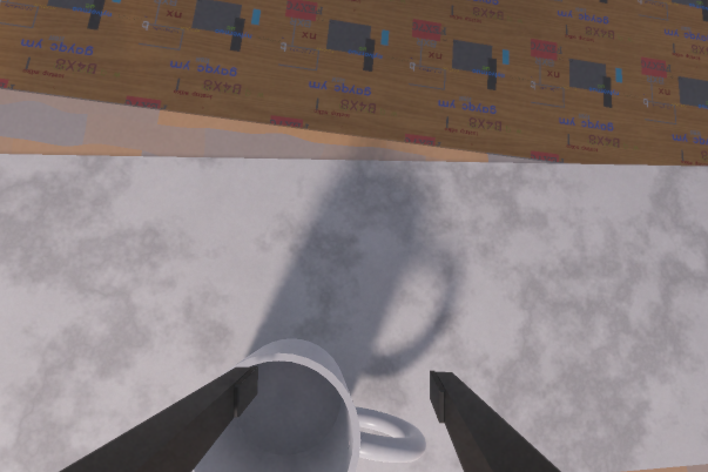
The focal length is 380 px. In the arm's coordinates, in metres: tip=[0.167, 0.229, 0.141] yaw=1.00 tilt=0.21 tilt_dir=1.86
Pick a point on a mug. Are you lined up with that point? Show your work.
Mug: pixel (295, 442)
Spot straight below the gripper: (333, 353)
Error right in the picture: about -0.020 m
Error up in the picture: about -0.048 m
Picture right, in the arm's axes = (cos(yaw), sin(yaw)) = (cos(1.00), sin(1.00)) = (0.540, 0.841)
Picture up, in the arm's axes = (-sin(yaw), cos(yaw)) = (-0.841, 0.540)
Move = error right * picture right + error up * picture up = -0.020 * (0.540, 0.841) + (-0.048) * (-0.841, 0.540) = (0.030, -0.043) m
Goal = tip + move = (0.167, 0.229) + (0.030, -0.043) = (0.197, 0.186) m
Length of the move = sqrt(0.030^2 + (-0.043)^2) = 0.052 m
Lined up (within 0.02 m)? 0.052 >= 0.02, so no
